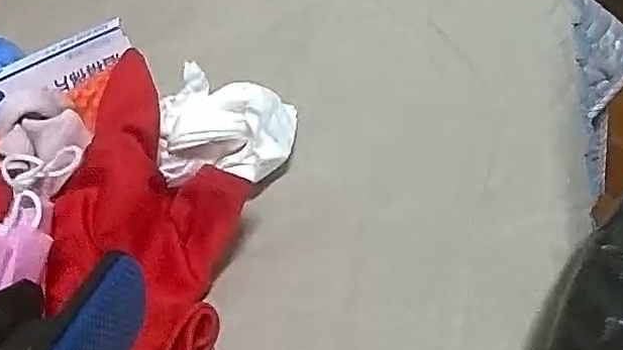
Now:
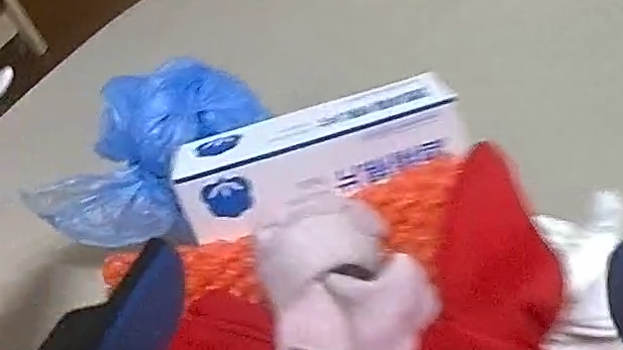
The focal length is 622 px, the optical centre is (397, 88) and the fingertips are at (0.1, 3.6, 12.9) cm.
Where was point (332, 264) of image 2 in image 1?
[24, 112]
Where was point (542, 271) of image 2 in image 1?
[145, 109]
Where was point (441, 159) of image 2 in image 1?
[111, 62]
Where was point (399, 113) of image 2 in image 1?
[87, 39]
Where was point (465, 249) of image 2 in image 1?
[110, 105]
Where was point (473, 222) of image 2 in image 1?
[116, 89]
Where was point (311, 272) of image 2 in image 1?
[14, 119]
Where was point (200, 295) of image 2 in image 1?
out of view
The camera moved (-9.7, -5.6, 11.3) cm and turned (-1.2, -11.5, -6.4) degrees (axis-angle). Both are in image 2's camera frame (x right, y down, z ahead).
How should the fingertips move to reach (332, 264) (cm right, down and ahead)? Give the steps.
Match in image 1: (24, 112)
Lens distortion: noticeable, but triangulation still works here
Corrected for the turn = (24, 112) rotated by (1.2, 11.5, 6.4) degrees = (178, 66)
Parallax in y = 66 − 264 = -198 px
Pixels from centre = 66 − 88 = -22 px
Depth = (focal length × move down − pixels from centre × move ahead) ÷ parallax = (622 × (-5.6) − (-22) × 11.3) ÷ (-198) = (-3483.2 − (-248.6)) ÷ (-198) = -3234.6 ÷ (-198) = 16.3 cm
Right of the camera ≈ -1.7 cm
Down from the camera ≈ 4.8 cm
Offset = (right, down, depth) − fingertips = (-1.7, 4.8, 16.3) − (0.1, 3.6, 12.9) = (-1.8, 1.2, 3.4) cm
If I closed now, would that point be between the fingertips? no
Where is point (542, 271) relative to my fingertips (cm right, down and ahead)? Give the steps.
Match in image 1: (145, 109)
Lens distortion: too large to triangulate
Depth ≈ 16.1 cm
Right of the camera ≈ 4.0 cm
Down from the camera ≈ 5.0 cm
Offset = (right, down, depth) − fingertips = (4.0, 5.0, 16.1) − (0.1, 3.6, 12.9) = (3.9, 1.4, 3.2) cm
If I closed now, would that point be between the fingertips? no
